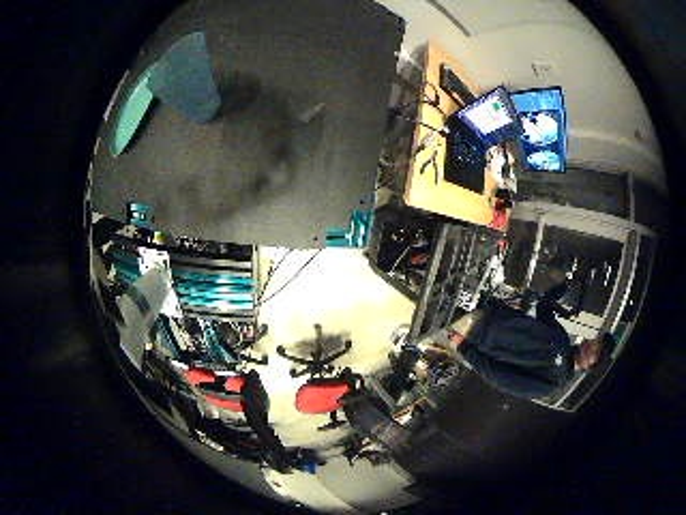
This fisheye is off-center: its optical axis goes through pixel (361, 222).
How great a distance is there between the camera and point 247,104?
22.8 centimetres

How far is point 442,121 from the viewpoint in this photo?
521mm

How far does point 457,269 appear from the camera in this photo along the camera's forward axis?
0.564 metres

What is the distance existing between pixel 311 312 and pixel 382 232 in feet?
3.351

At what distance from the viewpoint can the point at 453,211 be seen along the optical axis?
0.626 m

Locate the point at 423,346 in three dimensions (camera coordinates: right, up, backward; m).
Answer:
(0.892, -2.231, -2.378)

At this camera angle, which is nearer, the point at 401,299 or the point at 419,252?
the point at 419,252

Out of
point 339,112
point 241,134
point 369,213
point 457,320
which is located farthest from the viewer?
point 457,320

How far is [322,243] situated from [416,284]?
1514mm

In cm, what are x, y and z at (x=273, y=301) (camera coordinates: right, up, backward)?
(-84.7, -70.4, -119.1)

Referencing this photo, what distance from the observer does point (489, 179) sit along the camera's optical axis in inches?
31.91

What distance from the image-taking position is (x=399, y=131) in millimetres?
1004

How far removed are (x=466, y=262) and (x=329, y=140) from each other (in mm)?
622

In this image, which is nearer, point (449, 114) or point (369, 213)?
point (369, 213)

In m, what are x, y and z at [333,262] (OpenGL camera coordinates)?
(-0.352, -0.395, -1.454)

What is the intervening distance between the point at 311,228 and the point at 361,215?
5.00 inches

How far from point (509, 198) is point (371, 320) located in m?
1.879

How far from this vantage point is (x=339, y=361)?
1683 mm

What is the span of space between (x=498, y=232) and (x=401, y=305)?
160.0 centimetres

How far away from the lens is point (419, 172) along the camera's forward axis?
1.636 ft

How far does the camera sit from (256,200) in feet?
0.887

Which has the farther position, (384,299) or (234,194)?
(384,299)

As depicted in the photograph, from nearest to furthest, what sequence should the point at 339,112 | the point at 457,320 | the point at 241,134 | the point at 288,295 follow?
the point at 241,134 → the point at 339,112 → the point at 457,320 → the point at 288,295
